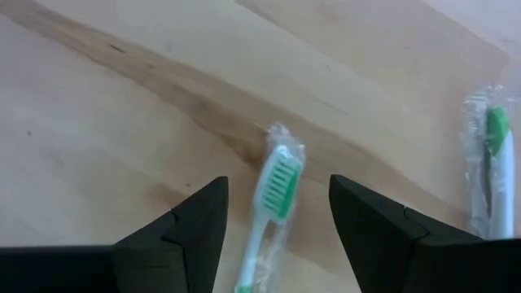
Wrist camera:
shift to point the jaws at the toothbrush at (275, 190) (centimeters): 0.3 to the left / 0.4 down
